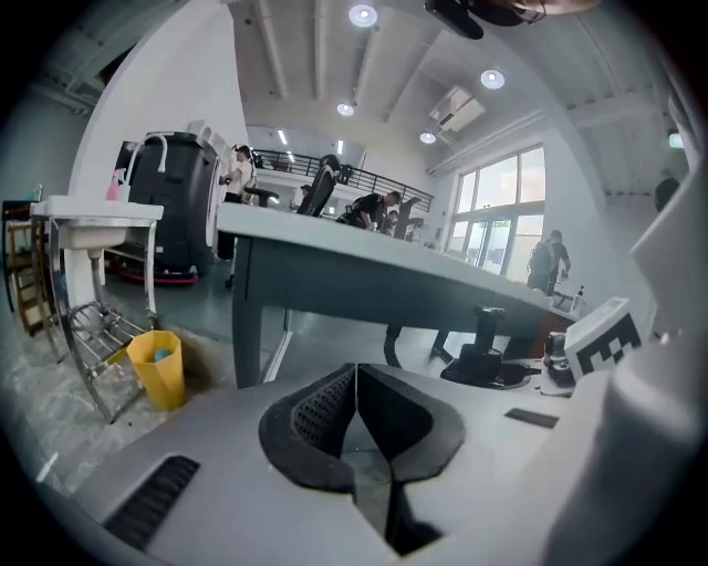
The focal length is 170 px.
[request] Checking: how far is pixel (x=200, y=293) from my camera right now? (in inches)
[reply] 34.2 inches or so.
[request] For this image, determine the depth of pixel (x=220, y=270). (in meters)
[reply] Roughly 1.459 meters.
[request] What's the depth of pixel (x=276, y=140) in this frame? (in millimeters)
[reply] It's roughly 4665 millimeters from the lens.
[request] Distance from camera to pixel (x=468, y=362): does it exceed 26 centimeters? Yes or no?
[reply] No
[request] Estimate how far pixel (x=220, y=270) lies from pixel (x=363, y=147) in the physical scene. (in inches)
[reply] About 241.6 inches apart.
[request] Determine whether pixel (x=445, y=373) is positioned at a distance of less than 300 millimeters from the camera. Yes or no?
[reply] Yes
